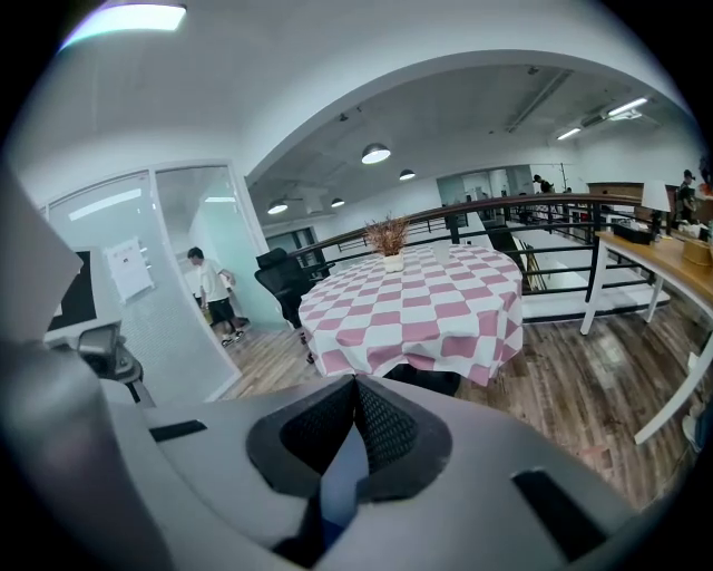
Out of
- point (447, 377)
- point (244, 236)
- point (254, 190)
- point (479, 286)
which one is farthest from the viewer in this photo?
point (254, 190)

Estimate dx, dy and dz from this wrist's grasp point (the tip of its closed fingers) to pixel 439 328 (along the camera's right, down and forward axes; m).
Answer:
(0.190, 0.032, 0.245)

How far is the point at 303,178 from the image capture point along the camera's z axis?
460.4 cm

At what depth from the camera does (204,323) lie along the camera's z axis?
4.133ft

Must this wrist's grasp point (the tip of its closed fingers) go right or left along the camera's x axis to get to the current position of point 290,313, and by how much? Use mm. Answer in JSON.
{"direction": "left", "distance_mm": 564}

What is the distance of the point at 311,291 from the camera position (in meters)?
0.902

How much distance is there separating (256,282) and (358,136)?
3985 mm

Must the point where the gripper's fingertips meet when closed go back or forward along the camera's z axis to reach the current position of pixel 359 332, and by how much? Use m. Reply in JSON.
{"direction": "forward", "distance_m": 0.324}

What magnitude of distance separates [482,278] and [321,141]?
4419 millimetres

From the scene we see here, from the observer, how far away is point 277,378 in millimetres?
1387

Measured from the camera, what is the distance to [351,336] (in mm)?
427

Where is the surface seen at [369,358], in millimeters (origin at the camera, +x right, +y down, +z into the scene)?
(27, 159, 377)

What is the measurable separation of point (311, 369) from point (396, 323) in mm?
1273

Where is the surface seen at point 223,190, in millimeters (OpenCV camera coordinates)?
(-1657, -1237, 1563)

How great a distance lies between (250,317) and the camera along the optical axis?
8.322 ft

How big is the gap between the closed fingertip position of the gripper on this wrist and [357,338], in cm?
31.3

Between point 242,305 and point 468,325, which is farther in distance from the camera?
point 242,305

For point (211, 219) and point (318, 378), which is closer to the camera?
point (318, 378)

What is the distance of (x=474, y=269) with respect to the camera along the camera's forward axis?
0.559 meters

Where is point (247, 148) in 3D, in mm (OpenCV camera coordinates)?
(-1311, -1689, 1437)

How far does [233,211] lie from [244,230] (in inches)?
11.61

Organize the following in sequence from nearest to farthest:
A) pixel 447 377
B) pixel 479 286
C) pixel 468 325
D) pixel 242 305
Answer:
pixel 468 325, pixel 479 286, pixel 447 377, pixel 242 305

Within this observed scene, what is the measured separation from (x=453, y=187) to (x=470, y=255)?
19.373 ft

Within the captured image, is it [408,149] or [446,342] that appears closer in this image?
[446,342]

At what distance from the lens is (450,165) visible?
4043 millimetres

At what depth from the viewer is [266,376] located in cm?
145.2

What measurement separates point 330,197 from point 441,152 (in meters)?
4.009
